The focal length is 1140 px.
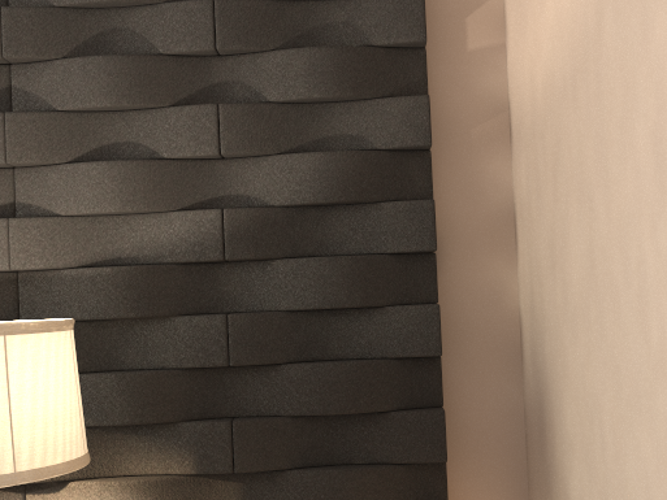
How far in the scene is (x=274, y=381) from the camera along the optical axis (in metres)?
2.18

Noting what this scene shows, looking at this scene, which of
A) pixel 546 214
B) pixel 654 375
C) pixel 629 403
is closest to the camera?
pixel 654 375

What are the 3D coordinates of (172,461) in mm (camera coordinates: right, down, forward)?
(-302, 399, 2175)

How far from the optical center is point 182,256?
2179 millimetres

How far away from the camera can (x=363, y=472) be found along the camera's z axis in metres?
2.14

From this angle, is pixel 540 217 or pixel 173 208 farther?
pixel 173 208

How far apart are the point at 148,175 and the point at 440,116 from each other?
0.58 m

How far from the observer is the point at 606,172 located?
1.28 meters

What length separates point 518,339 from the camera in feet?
7.32

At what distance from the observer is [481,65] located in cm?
225

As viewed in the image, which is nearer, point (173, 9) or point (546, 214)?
point (546, 214)

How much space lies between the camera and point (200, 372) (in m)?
2.19

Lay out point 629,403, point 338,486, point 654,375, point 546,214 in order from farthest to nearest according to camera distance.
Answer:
point 338,486 → point 546,214 → point 629,403 → point 654,375

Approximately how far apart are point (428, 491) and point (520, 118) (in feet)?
2.38

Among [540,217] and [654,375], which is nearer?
[654,375]

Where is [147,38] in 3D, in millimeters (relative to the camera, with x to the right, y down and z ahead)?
(-352, -404, 2211)

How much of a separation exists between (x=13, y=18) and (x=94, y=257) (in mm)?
473

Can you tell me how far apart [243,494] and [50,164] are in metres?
0.73

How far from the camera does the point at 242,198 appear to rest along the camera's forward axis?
221 cm

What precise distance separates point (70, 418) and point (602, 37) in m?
0.98

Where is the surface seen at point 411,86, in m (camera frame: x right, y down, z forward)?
(0.15, -0.32, 2.20)

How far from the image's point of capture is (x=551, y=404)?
182cm

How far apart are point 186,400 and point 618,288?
113 cm
